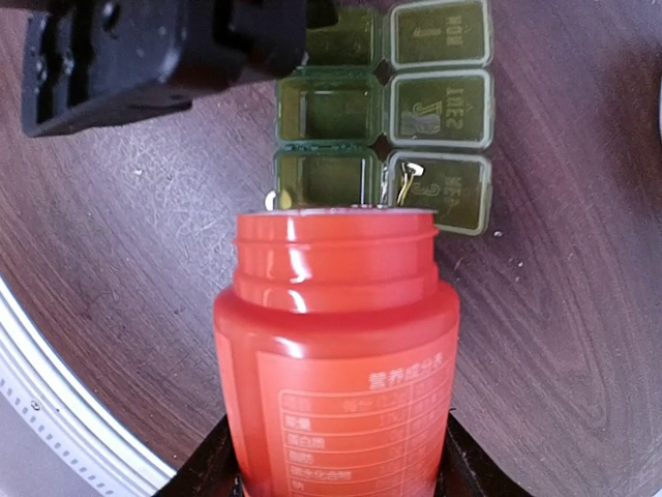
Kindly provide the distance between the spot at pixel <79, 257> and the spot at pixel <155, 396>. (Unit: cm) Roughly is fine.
It comes to 10 cm.
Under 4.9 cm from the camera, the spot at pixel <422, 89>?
no
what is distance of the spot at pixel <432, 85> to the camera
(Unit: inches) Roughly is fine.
That's 4 in.
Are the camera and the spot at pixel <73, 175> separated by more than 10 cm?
yes
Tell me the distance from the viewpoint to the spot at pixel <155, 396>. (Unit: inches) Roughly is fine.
It's about 8 in away.
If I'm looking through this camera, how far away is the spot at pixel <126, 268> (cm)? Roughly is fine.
I'd say 17 cm.
